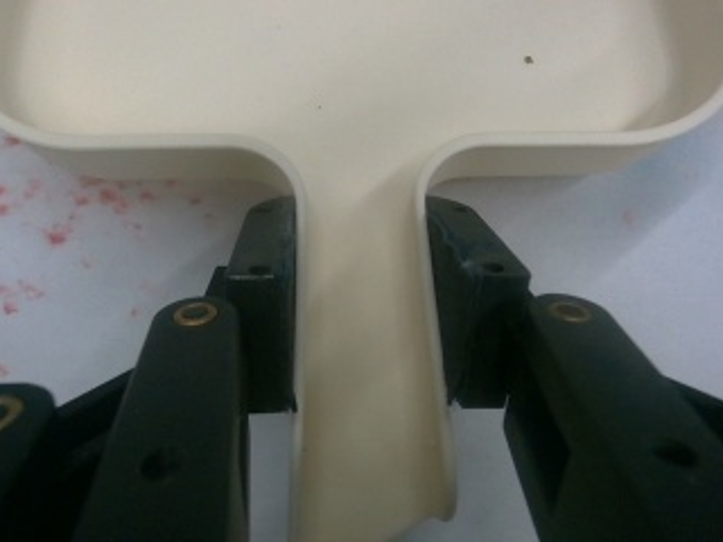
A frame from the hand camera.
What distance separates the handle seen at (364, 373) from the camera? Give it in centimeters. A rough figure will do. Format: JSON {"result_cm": 10}
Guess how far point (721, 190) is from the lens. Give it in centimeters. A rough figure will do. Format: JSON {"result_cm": 14}
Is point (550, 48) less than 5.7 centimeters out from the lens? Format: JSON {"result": false}
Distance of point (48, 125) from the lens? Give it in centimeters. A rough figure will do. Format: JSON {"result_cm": 10}
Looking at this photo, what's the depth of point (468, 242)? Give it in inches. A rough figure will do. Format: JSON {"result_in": 3}
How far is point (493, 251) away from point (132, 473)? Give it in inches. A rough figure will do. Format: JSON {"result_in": 2}
